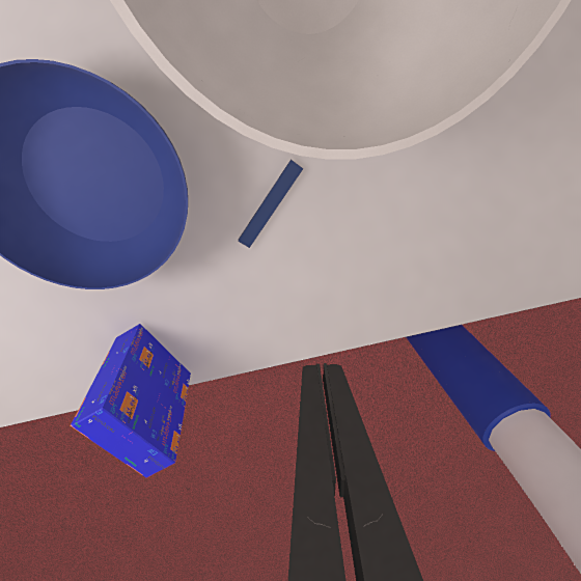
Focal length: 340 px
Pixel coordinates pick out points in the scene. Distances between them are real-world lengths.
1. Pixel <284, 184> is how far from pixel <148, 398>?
19.8 centimeters
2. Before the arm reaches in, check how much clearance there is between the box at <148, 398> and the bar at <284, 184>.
11.9 centimeters
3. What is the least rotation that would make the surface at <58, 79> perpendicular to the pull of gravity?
59 degrees
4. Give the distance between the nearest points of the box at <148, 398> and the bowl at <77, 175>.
5.8 centimeters
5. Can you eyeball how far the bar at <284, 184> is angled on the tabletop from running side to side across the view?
54 degrees
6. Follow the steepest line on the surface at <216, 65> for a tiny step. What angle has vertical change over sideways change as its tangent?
62 degrees
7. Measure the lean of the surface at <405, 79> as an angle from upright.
30 degrees
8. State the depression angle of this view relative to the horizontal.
60 degrees
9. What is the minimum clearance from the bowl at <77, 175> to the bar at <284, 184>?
5.1 centimeters
